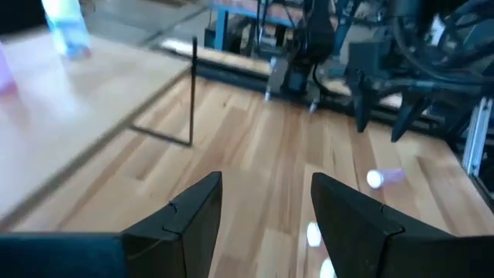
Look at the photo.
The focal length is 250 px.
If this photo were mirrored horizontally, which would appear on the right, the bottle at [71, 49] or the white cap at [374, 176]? the bottle
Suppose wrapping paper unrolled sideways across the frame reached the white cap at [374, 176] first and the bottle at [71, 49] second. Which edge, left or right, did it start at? right
